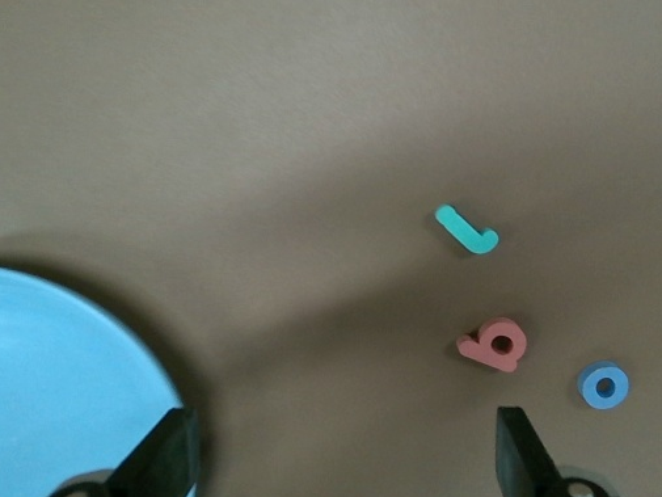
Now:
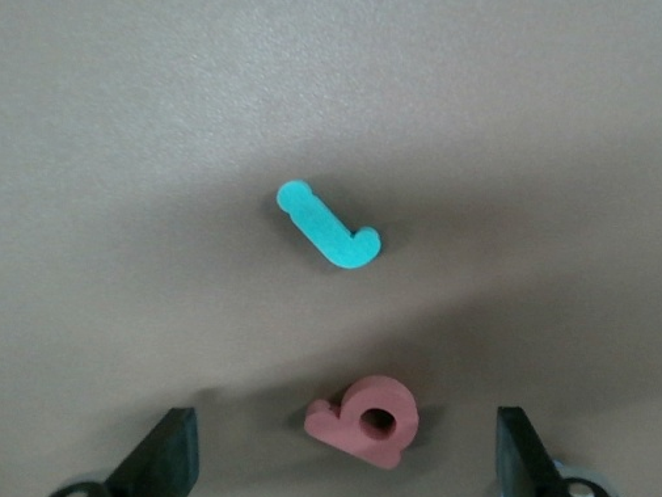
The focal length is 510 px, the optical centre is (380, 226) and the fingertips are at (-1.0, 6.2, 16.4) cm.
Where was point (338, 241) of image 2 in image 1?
[474, 238]
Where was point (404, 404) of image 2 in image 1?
[517, 333]
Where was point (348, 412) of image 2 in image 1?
[483, 339]
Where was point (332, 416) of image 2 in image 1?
[474, 342]
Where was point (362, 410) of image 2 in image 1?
[492, 337]
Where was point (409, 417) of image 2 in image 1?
[521, 340]
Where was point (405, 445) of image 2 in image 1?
[519, 356]
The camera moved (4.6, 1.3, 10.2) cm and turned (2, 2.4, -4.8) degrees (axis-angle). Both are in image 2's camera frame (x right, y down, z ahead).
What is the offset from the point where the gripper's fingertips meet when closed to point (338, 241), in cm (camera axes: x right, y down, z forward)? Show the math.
Match in image 1: (474, 238)
Lens distortion: small
Without the rotation = (474, 238) rotated by (-2, -2.4, 4.8) degrees = (450, 263)
Shift in x = 450 - 338 = 112 px
Pixels from centre = 450 - 380 = 70 px
Depth = (focal length × move right - pixels from centre × move ahead) / shift = (510 × 4.6 - 70 × 10.2) / 112 = (2346 - 714) / 112 = 1632 / 112 = 14.6 cm
Right of the camera = (x - centre x) × depth / focal length = (338 - 380) × 14.6 / 510 = -1.2 cm
Down from the camera = (y - centre y) × depth / focal length = (241 - 226) × 14.6 / 510 = 0.4 cm
From the fingertips = (right, down, depth) - fingertips = (-1.2, 0.4, 14.6) - (-1.0, 6.2, 16.4) = (-0.2, -5.8, -1.8) cm
Between the fingers? no
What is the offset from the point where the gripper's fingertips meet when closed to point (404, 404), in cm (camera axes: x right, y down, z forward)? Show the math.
Match in image 1: (517, 333)
Lens distortion: small
Without the rotation = (517, 333) rotated by (-2, -2.4, 4.8) degrees = (485, 361)
Shift in x = 485 - 404 = 81 px
Pixels from centre = 485 - 380 = 105 px
Depth = (focal length × move right - pixels from centre × move ahead) / shift = (510 × 4.6 - 105 × 10.2) / 81 = (2346 - 1071) / 81 = 1275 / 81 = 15.7 cm
Right of the camera = (x - centre x) × depth / focal length = (404 - 380) × 15.7 / 510 = 0.7 cm
Down from the camera = (y - centre y) × depth / focal length = (404 - 226) × 15.7 / 510 = 5.5 cm
From the fingertips = (right, down, depth) - fingertips = (0.7, 5.5, 15.7) - (-1.0, 6.2, 16.4) = (1.7, -0.7, -0.7) cm
Between the fingers? yes
